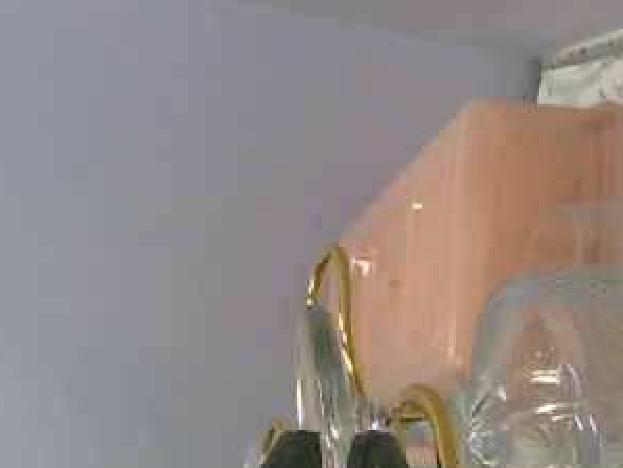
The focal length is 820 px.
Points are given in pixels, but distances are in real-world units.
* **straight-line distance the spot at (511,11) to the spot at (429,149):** 28.5 centimeters
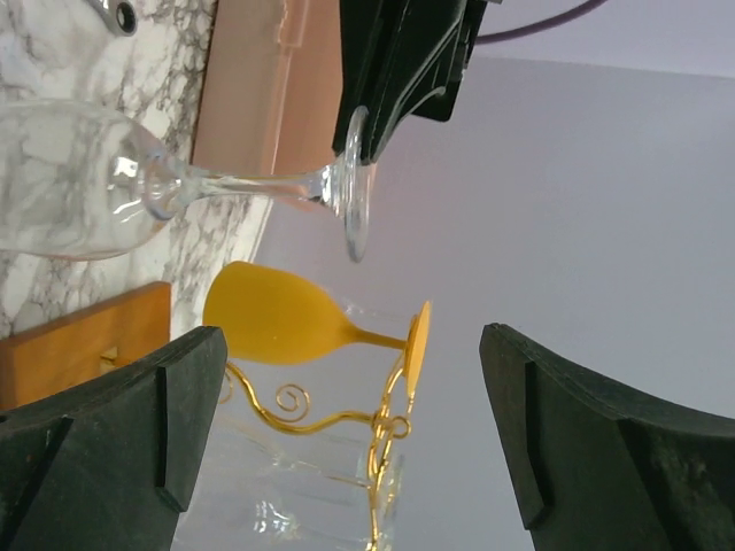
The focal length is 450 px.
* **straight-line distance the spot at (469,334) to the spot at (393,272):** 17.3 centimeters
